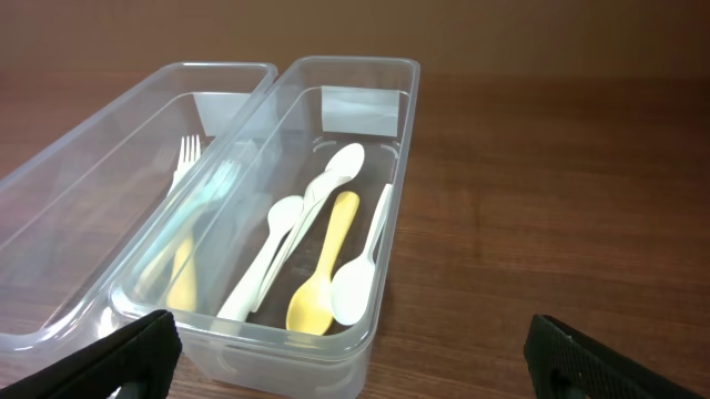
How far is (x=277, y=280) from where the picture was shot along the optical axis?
0.958 ft

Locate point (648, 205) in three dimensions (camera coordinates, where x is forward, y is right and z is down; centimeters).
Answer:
(34.3, 28.6, 0.7)

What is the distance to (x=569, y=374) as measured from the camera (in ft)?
0.253

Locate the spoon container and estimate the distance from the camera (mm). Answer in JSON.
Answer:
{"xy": [366, 110], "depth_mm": 415}

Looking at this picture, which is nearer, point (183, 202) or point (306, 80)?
point (183, 202)

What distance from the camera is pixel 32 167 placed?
26.6 cm

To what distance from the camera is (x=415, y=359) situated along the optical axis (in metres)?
0.242

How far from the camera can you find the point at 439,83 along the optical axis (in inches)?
22.20

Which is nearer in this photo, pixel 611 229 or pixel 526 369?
pixel 526 369

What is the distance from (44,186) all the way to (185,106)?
0.585ft

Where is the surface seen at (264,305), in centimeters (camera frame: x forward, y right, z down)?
(27.6, -6.7, 8.2)

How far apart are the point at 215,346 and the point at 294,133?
0.877 ft

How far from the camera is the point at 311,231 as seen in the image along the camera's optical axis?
330 mm

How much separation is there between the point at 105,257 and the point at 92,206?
1.97 inches

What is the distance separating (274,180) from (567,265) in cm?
28.4

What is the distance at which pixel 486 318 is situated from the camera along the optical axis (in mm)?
262

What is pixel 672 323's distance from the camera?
9.96 inches

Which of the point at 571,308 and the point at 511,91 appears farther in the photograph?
the point at 511,91
